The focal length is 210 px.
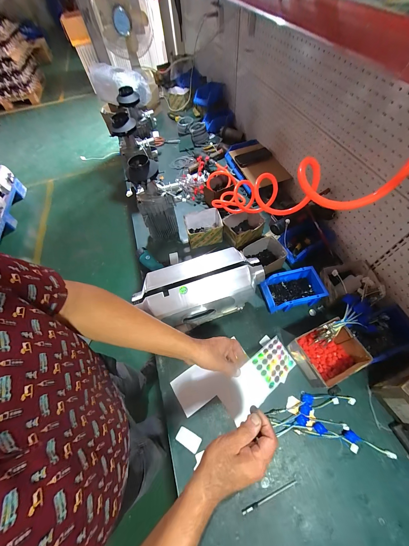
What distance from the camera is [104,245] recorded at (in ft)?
5.966

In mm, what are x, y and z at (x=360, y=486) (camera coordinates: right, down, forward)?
(372, 509, 496)

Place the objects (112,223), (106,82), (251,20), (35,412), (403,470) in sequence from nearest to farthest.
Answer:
(35,412), (403,470), (251,20), (106,82), (112,223)

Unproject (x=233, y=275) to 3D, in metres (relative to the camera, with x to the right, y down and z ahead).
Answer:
(0.081, 0.007, 0.574)

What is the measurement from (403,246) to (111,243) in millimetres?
1856

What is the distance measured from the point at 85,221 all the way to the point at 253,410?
2.168 metres

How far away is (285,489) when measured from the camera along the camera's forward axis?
0.501m

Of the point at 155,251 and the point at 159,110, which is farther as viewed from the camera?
the point at 159,110

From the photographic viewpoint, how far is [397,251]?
0.578 meters

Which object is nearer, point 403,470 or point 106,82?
point 403,470

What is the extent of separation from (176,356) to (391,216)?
26.22 inches

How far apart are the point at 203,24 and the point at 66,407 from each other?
186.4cm

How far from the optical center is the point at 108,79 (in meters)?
1.062

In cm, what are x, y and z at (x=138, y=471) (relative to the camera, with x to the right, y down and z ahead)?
(-15.2, 45.7, 48.0)

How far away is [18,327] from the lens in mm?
217

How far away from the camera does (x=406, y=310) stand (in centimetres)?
59.8

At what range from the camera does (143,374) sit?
1198 millimetres

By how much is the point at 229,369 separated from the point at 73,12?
102.99 inches

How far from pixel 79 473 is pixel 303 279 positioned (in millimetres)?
752

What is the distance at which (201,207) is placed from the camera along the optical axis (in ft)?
3.382

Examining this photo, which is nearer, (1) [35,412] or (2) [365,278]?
(1) [35,412]

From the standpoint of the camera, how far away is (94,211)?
2026mm

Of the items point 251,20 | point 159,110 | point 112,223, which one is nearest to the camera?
point 251,20
